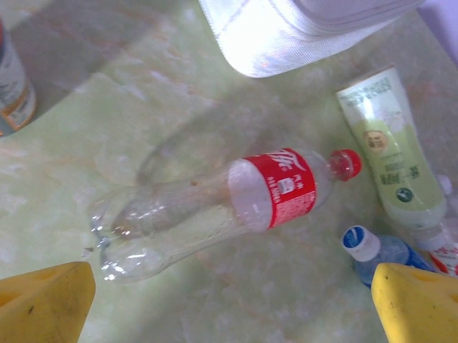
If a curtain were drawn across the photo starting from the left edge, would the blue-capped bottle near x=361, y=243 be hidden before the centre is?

no

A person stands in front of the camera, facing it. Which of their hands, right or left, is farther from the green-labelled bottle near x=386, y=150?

right

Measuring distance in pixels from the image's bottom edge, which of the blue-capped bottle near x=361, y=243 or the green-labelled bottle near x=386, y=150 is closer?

the blue-capped bottle

